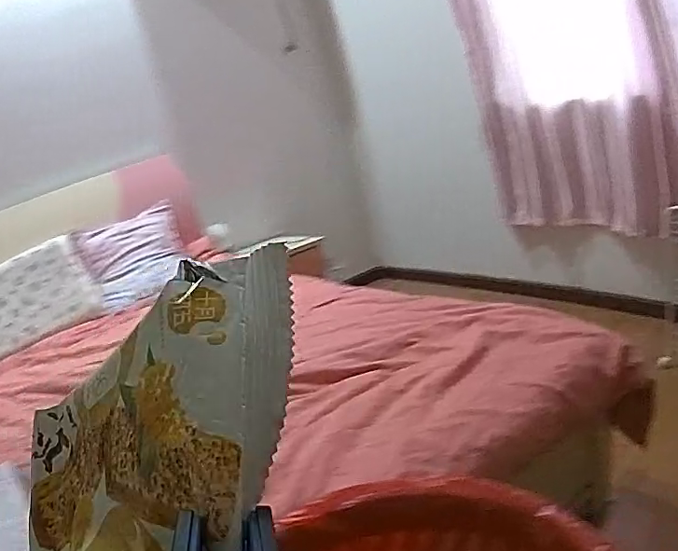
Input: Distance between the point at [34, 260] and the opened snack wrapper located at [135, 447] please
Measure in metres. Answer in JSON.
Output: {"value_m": 2.19}
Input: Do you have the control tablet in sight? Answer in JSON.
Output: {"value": false}
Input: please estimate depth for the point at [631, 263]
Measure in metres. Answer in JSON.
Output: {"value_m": 2.22}
